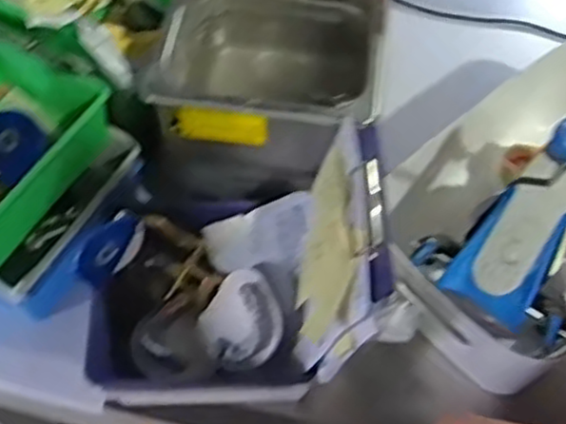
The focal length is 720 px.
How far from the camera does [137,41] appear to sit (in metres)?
0.680

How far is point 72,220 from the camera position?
0.617 m

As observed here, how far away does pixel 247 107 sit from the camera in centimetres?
52.4

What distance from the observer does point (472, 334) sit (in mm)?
558

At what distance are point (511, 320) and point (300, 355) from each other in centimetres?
15.8

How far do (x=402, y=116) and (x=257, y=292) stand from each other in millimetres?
291

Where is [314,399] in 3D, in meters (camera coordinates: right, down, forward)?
(0.027, 0.163, 0.627)

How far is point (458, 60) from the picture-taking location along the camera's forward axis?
2.913 ft

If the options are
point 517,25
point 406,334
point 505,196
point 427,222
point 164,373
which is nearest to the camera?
point 406,334

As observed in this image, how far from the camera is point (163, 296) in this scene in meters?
0.617

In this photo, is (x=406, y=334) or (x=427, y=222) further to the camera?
(x=427, y=222)

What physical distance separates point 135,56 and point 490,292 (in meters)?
0.384

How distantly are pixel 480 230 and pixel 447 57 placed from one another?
0.411 meters

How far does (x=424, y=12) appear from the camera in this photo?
2.823 feet

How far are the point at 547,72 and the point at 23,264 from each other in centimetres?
51.6

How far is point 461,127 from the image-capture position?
0.648m

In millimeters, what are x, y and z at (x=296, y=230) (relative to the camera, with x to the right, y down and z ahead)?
(11, 15, 593)

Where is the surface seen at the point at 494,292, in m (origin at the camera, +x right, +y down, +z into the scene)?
(0.155, 0.059, 0.529)

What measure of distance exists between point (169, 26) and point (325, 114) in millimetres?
155

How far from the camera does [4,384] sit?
25.83 inches

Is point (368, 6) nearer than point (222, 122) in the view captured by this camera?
No

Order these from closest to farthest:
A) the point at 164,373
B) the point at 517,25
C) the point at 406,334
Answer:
1. the point at 406,334
2. the point at 164,373
3. the point at 517,25

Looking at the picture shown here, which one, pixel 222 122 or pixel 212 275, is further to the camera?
pixel 212 275
